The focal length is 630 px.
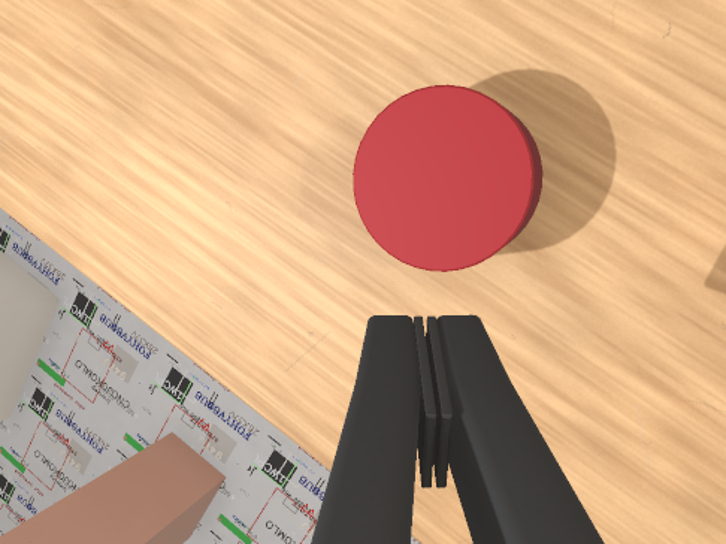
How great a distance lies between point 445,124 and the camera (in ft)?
0.518

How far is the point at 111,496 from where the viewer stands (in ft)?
3.589

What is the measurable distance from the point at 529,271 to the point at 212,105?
0.380 ft

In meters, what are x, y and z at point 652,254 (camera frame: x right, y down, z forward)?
(0.078, -0.005, 0.171)

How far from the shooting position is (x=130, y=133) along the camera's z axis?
0.223 m

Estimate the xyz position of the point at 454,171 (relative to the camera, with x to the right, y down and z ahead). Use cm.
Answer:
(2.3, -2.5, 15.9)

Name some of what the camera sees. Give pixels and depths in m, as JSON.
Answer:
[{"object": "cylinder", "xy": [445, 178], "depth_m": 0.160}]

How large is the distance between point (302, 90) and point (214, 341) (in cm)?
9.2

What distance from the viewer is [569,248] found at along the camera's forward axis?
178 millimetres

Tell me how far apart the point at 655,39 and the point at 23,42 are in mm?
214

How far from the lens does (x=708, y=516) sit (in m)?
0.176

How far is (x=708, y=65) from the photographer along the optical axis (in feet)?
0.528

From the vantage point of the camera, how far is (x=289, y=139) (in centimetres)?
20.3

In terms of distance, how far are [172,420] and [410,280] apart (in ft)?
4.033

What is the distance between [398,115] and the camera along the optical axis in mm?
162
